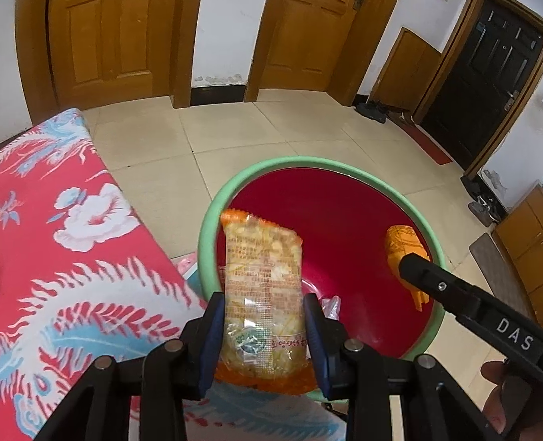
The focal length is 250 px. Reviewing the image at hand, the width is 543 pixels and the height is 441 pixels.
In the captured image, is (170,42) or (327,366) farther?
(170,42)

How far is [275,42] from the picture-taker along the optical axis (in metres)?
1.386

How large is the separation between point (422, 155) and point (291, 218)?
6.260ft

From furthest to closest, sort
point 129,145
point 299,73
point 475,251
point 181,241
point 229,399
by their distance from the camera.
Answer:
point 299,73 > point 475,251 > point 129,145 > point 181,241 > point 229,399

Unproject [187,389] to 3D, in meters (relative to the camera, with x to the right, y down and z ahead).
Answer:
(-0.026, 0.052, 0.060)

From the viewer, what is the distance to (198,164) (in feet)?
3.359

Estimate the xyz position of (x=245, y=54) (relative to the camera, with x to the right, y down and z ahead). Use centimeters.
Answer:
(-14.9, -97.4, 119.2)

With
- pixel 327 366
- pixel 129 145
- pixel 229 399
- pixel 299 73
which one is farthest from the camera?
pixel 299 73

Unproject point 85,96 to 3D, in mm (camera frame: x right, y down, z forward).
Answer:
(-1158, -803, 1065)

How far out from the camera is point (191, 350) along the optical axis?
7.3cm

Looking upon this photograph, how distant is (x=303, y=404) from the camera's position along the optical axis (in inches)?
4.14

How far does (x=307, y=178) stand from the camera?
0.286 metres

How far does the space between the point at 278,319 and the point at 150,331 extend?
0.235 ft

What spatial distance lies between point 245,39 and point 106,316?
147.3cm

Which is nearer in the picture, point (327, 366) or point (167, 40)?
point (327, 366)

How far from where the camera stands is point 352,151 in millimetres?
1393

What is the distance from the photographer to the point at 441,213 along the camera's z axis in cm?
126.7

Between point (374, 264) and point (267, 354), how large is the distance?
0.276 m

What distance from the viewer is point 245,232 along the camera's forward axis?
134mm

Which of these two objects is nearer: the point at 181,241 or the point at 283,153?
the point at 181,241

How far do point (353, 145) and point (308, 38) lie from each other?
911mm

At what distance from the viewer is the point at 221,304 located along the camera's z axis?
10.5 cm

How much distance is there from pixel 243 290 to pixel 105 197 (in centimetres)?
13.7
